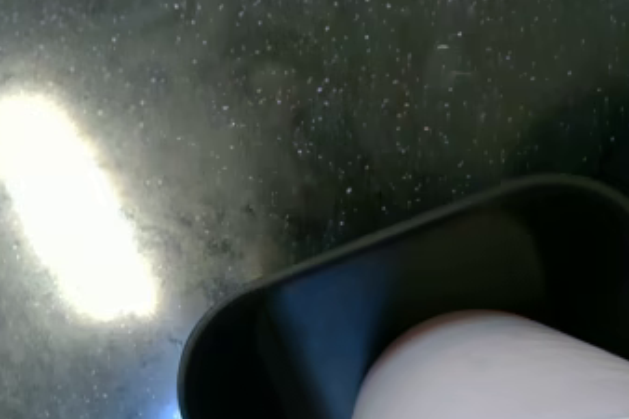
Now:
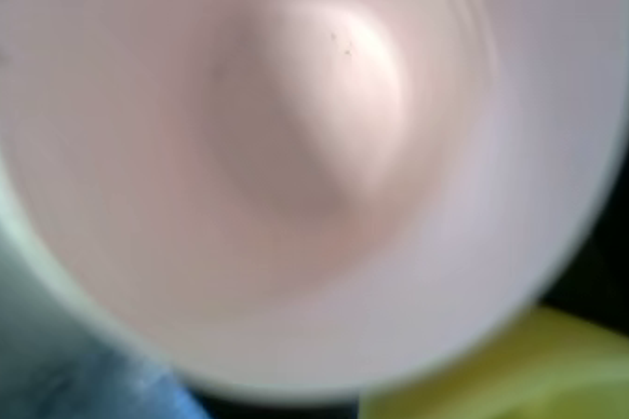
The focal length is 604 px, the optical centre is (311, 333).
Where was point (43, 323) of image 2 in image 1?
out of view
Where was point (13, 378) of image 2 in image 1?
out of view
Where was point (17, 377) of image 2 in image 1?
out of view
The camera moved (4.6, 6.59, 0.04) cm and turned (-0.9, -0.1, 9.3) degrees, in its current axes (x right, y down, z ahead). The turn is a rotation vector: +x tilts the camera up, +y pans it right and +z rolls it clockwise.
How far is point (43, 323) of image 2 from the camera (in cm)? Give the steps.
Match in image 1: out of view, so can't triangulate
Depth ~ 16.4 cm
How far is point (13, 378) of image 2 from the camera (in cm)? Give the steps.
Match in image 1: out of view, so can't triangulate
Depth ~ 16.9 cm
